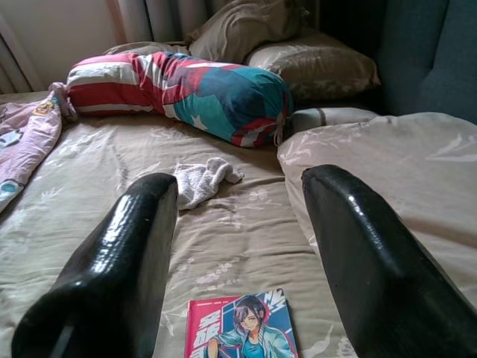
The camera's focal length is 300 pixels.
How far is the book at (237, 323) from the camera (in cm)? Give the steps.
Real size ~ 14.1 cm
Opposite edges: (187, 323), (291, 323)
Size in the image = 291 - 187 = 104 px
Depth = focal length * real size / size in the image = 300 * 14.1 / 104 = 40.7 cm
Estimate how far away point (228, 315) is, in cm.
41.0
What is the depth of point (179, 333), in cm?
40.3
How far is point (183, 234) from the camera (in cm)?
55.7
